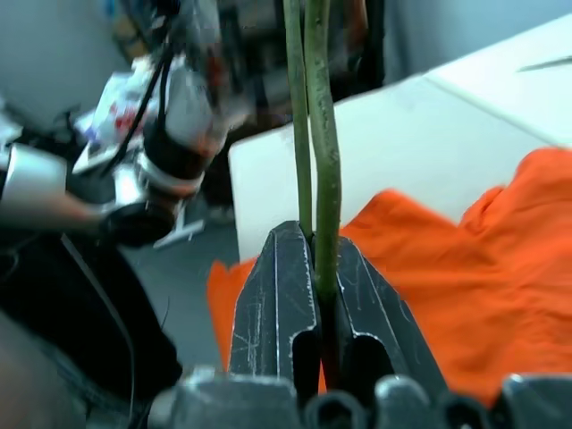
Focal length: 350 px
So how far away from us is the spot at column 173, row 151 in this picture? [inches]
11.8 in.
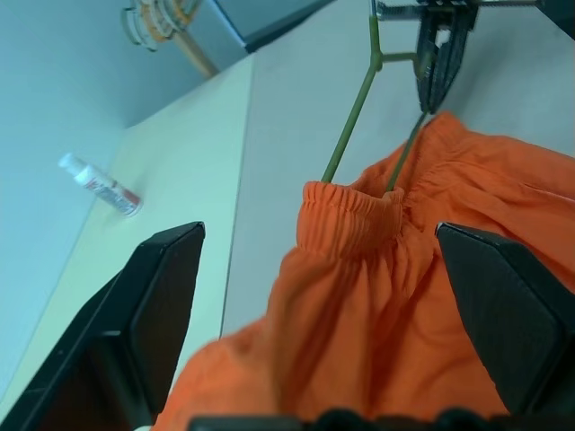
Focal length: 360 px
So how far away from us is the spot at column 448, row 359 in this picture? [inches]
8.3 in.
